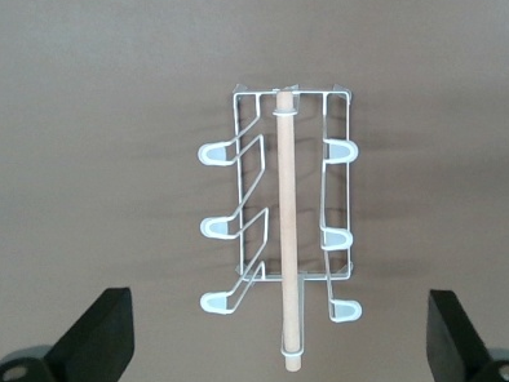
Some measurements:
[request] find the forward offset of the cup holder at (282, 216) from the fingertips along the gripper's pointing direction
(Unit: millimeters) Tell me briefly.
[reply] It's 258 millimetres.
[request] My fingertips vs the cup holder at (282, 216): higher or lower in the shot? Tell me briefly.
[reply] The fingertips are lower in the shot.
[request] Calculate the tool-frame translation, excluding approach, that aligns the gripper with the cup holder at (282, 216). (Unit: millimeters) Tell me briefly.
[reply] Move 15 millimetres left and 33 millimetres down.
